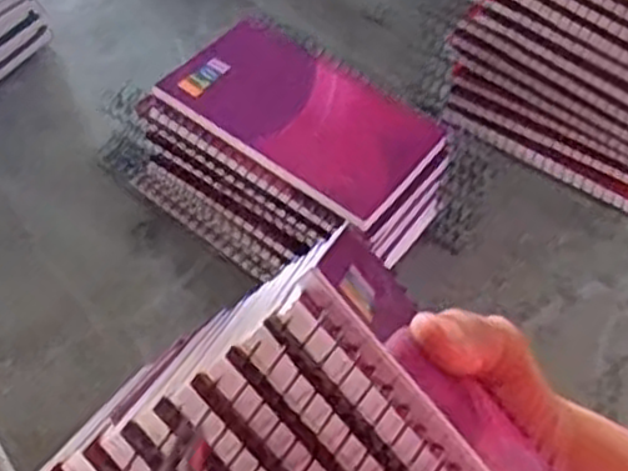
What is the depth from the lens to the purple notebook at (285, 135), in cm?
45.8
